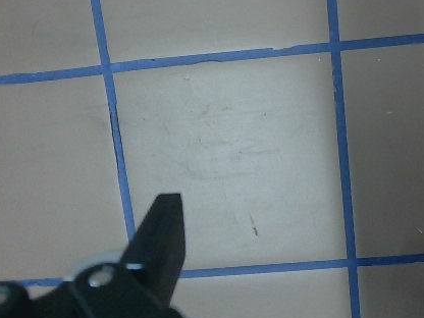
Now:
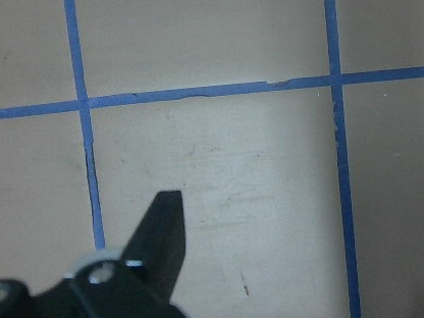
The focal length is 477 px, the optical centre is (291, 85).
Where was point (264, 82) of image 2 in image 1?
[271, 48]
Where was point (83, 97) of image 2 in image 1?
[106, 62]
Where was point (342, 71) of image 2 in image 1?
[341, 39]
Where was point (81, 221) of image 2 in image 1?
[107, 173]
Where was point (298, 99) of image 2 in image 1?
[301, 63]
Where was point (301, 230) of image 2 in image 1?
[303, 180]
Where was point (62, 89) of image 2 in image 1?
[87, 55]
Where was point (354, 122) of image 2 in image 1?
[351, 84]
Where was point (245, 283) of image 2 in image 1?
[254, 226]
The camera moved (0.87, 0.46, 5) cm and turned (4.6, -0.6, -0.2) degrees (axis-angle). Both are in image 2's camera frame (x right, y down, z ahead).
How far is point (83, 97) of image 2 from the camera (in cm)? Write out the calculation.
In image 1: (106, 62)
Lens distortion: small
Without the rotation = (106, 62) rotated by (-4.6, 0.6, 0.2) degrees = (112, 100)
Parallax in x = 112 - 83 = 29 px
Pixels from centre = 112 - 291 = -179 px
Depth = (focal length × move right - pixels from centre × move ahead) / parallax = (477 × 0.87 - (-179) × 5) / 29 = (414.99 - (-895)) / 29 = 1309.99 / 29 = 45.2 cm
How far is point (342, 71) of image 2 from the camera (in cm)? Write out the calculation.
In image 1: (341, 39)
Lens distortion: small
Without the rotation = (341, 39) rotated by (-4.6, 0.6, 0.2) degrees = (346, 78)
Parallax in y = 78 - 71 = 7 px, too small to triangulate
Depth by eye ≈ 43.6 cm
